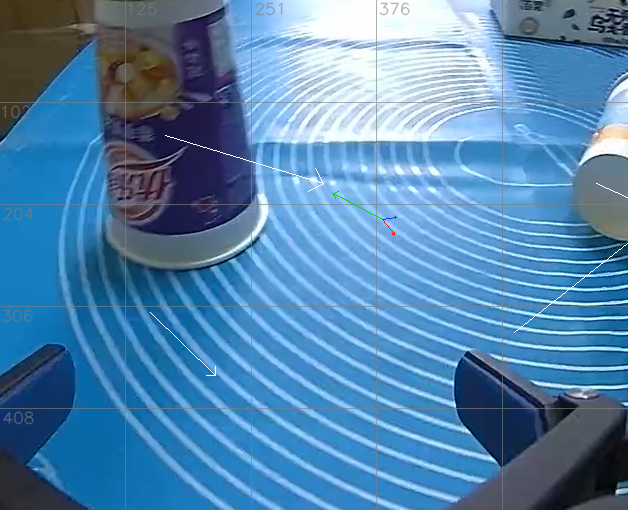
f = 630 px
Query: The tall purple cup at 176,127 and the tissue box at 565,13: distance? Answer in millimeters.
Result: 412 millimeters
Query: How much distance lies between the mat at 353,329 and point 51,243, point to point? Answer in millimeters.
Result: 159 millimeters
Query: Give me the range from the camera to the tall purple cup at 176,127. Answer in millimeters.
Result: 250 millimeters
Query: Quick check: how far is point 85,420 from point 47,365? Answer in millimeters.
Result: 107 millimeters
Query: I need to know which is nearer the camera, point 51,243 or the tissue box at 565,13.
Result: point 51,243
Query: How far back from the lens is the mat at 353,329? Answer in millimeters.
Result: 259 millimeters
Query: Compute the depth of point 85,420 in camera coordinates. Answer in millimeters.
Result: 219 millimeters
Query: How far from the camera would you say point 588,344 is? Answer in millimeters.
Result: 248 millimeters
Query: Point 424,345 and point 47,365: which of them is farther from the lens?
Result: point 424,345
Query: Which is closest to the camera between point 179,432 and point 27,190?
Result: point 179,432
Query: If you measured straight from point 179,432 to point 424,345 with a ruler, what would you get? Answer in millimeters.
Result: 102 millimeters
